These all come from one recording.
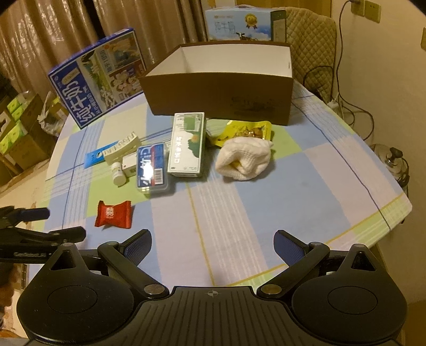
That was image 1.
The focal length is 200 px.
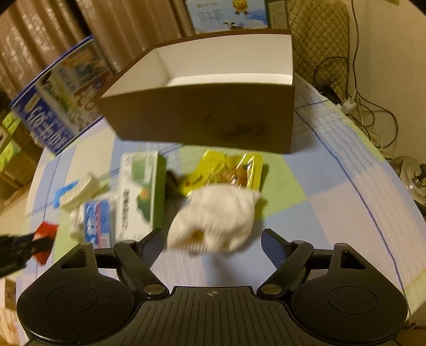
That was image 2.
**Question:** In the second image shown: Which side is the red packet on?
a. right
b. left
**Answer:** b

